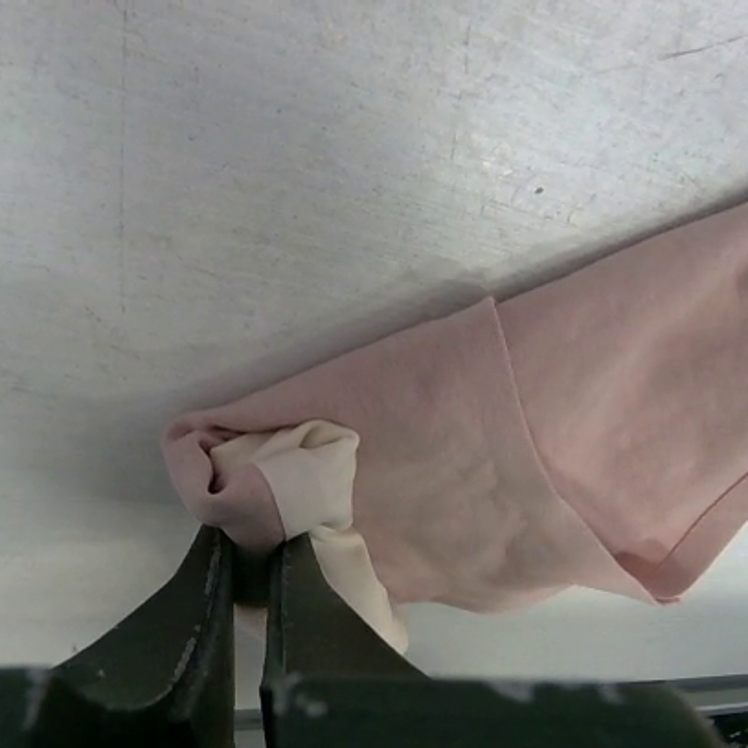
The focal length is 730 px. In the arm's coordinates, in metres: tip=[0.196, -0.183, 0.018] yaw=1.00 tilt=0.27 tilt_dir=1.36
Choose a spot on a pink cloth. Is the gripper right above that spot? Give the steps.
Pink cloth: at (589, 430)
Where the gripper would land: (254, 497)
Offset right in the image ≈ 0.068 m
Offset up in the image ≈ 0.016 m
Image right, in the arm's axes = (cos(yaw), sin(yaw)) = (cos(1.00), sin(1.00)) = (0.540, 0.841)
Image up, in the arm's axes = (-sin(yaw), cos(yaw)) = (-0.841, 0.540)
Move = offset right · image right + offset up · image up = 0.068 · (0.540, 0.841) + 0.016 · (-0.841, 0.540) = (0.023, 0.066) m
Target = tip + move = (0.196, -0.183) + (0.023, 0.066) = (0.219, -0.117) m
Distance to move = √(0.023² + 0.066²) = 0.070 m
Lined up (within 0.02 m)? 0.070 ≥ 0.02, so no
